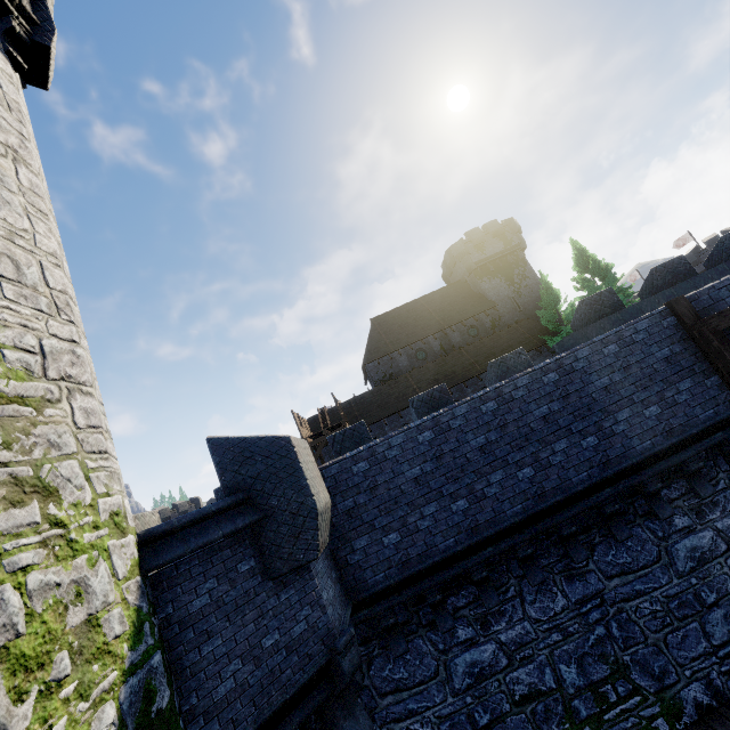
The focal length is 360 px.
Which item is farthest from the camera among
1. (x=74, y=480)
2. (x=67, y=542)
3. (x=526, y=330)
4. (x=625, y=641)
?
(x=526, y=330)

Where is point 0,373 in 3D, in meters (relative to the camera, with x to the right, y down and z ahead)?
(-3.42, 0.08, 3.43)

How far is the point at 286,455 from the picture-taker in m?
5.57

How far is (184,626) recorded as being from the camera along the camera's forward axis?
4.32 metres

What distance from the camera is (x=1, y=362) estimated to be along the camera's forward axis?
3.49 meters

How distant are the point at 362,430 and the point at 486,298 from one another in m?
31.7

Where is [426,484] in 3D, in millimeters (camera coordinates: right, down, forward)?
(1247, 2435, 7457)

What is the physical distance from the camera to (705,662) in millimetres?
6914

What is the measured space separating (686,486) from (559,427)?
3.00 metres

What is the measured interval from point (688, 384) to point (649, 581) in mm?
4100

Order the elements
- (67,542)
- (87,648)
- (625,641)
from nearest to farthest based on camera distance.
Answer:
1. (87,648)
2. (67,542)
3. (625,641)

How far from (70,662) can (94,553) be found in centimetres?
89

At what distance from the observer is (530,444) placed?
7578mm

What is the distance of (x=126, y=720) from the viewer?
3.15 m

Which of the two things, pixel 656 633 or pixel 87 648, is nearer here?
pixel 87 648

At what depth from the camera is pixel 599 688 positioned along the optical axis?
6.87m

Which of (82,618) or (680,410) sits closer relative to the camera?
(82,618)

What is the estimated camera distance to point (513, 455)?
754 centimetres

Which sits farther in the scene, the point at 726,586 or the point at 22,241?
the point at 726,586

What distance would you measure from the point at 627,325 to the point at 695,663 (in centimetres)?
666

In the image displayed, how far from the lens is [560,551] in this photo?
7.49m

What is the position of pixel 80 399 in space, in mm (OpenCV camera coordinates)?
(-3341, 408, 4285)

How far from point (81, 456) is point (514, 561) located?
25.3ft
